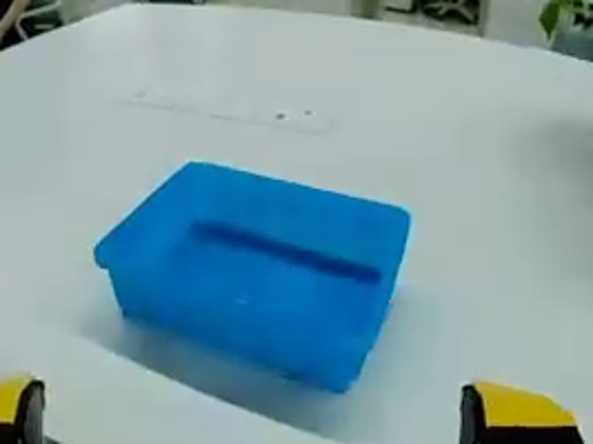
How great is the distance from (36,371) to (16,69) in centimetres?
67.1

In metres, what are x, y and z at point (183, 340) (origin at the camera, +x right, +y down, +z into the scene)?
(-0.069, 0.075, 0.281)

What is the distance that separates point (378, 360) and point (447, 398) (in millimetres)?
49

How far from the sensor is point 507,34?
2.27m

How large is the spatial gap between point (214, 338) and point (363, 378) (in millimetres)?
90

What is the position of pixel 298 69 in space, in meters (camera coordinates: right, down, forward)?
(0.006, -0.229, 0.685)

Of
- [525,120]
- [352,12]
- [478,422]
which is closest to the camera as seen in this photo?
[478,422]

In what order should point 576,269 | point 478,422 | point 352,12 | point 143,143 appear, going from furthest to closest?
1. point 352,12
2. point 143,143
3. point 576,269
4. point 478,422

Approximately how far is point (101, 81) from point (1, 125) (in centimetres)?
17.9

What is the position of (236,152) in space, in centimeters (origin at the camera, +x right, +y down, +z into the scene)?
(-6.1, -7.1, 47.2)

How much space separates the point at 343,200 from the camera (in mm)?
318

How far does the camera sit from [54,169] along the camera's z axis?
43.2 cm

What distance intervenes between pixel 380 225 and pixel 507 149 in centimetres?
27.2

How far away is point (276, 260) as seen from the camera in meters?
0.34

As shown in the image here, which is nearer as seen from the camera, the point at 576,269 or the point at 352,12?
the point at 576,269

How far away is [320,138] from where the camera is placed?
50.3 cm

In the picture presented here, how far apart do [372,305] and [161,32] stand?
2.551 feet

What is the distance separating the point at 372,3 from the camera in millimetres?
2895

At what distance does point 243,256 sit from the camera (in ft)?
1.11

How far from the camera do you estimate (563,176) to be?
1.493ft

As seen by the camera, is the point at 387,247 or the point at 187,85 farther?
the point at 187,85

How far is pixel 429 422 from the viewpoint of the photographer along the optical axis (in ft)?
0.79

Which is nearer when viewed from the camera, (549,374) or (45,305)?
(549,374)
